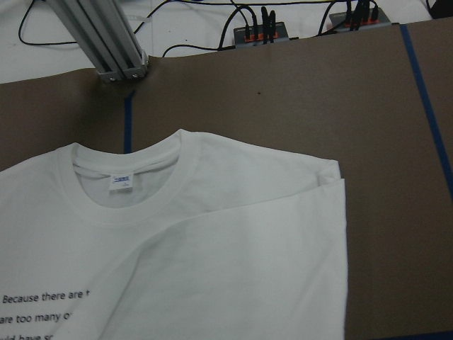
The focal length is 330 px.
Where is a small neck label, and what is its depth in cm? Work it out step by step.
Position in the image: (120, 182)
Edge pixels: (110, 182), (132, 180)
Size in pixels = √((132 − 110)² + (182 − 180)²) = 22 px
Actual size ≈ 3.0 cm
Depth = focal length × actual size / size in pixels = 330 × 3.0 / 22 = 45.0 cm
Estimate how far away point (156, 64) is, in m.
0.48
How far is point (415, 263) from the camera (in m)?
0.37
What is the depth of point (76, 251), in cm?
40.5
